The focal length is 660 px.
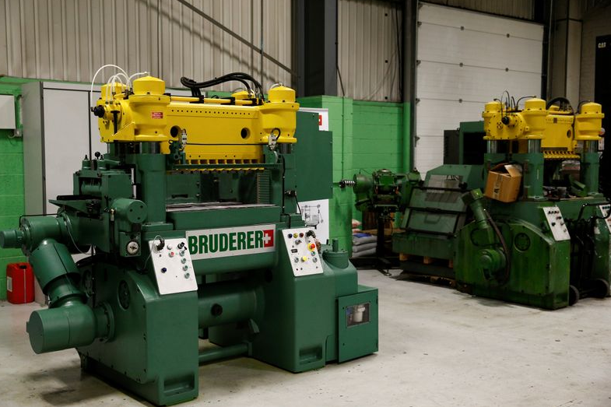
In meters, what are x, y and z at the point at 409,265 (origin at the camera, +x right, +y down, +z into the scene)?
(1.24, 0.74, 7.94)

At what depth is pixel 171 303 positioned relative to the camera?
3.94m

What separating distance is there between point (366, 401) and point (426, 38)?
23.8ft

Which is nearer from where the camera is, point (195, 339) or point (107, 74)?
point (195, 339)

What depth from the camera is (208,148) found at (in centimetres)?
452

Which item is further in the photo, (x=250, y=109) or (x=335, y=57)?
(x=335, y=57)

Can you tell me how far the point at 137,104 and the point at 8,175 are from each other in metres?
3.30

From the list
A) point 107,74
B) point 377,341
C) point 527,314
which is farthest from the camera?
point 107,74

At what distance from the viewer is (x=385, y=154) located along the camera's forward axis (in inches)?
393

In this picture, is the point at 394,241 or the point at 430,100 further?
the point at 430,100

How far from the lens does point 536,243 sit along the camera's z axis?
6.33 m

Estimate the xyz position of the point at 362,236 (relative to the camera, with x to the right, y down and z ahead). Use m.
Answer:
(0.77, 0.44, 8.98)

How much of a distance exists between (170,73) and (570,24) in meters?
7.48

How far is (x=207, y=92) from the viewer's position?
24.1ft

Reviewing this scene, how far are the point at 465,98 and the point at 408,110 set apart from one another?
122cm

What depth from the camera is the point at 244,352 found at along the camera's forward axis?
194 inches

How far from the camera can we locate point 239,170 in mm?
4729

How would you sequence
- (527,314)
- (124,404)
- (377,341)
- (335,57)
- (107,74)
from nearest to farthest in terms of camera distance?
(124,404)
(377,341)
(527,314)
(107,74)
(335,57)

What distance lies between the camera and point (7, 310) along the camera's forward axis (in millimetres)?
6346

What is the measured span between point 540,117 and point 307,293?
10.9ft

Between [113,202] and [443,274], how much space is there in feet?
14.7

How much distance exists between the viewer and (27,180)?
6.73 meters

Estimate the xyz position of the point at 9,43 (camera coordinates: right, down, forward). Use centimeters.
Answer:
(-301, -162, 675)
